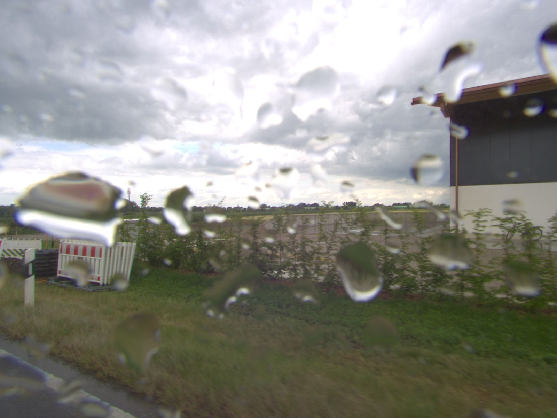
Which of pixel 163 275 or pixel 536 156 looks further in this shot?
pixel 536 156

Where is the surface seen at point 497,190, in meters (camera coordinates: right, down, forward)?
(12.61, -1.01, 19.34)

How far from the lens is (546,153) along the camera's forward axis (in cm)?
1808

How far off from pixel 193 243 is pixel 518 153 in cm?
1863

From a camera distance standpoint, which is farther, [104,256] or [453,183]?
[453,183]

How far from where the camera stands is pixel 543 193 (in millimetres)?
18152

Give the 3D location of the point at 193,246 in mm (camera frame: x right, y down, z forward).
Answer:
(-2463, 1040, 10000)

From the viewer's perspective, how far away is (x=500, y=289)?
8601 mm

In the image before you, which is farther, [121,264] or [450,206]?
[450,206]

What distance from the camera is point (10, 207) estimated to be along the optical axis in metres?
23.6

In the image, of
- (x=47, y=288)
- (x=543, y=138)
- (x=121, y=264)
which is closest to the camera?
(x=47, y=288)

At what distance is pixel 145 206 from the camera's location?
36.6 feet

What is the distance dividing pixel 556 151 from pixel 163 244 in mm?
20165

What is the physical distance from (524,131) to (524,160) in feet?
5.08

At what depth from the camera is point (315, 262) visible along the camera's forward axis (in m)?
7.82

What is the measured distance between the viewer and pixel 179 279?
30.2 feet

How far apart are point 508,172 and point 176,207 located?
18.3 m

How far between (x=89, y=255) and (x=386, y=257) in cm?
747

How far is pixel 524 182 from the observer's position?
1863 cm

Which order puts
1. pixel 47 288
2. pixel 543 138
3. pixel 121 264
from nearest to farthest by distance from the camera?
1. pixel 47 288
2. pixel 121 264
3. pixel 543 138

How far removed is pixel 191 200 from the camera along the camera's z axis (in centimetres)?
1052

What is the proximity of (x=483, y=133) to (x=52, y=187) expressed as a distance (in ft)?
83.2

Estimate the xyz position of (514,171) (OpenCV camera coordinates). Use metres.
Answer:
(13.30, -2.00, 18.86)
